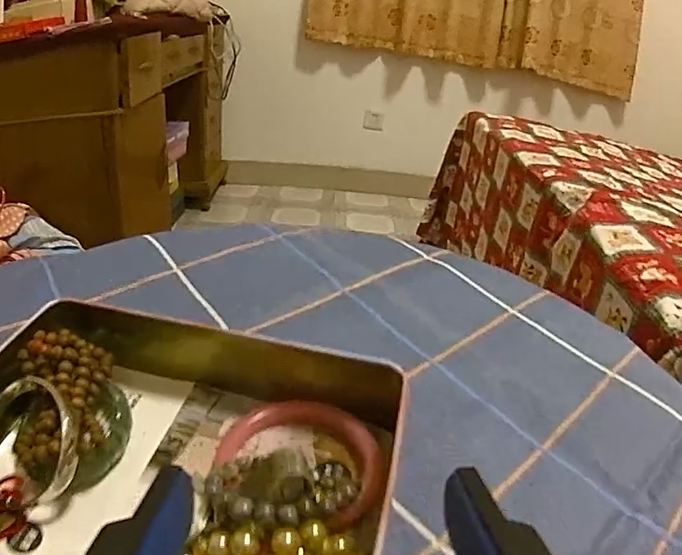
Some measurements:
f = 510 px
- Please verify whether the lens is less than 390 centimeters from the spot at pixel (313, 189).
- Yes.
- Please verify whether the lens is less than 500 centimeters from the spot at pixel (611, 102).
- Yes.
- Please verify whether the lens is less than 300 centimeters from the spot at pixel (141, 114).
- Yes.
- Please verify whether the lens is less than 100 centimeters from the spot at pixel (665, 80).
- No.
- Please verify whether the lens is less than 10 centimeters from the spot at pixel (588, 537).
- No.
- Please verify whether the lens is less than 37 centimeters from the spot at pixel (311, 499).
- Yes.
